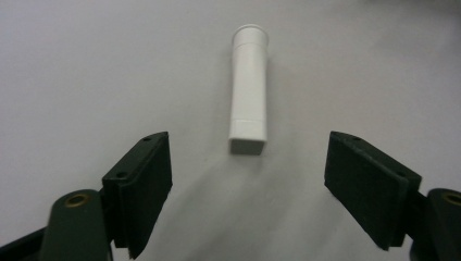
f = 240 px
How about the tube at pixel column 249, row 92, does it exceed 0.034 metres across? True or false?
False
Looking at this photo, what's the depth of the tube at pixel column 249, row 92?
0.134 metres
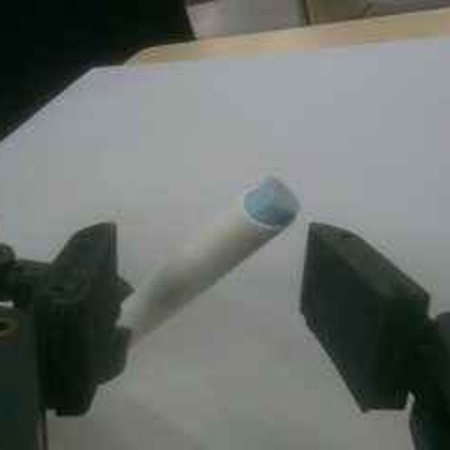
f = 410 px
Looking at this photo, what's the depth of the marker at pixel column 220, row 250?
0.099 metres
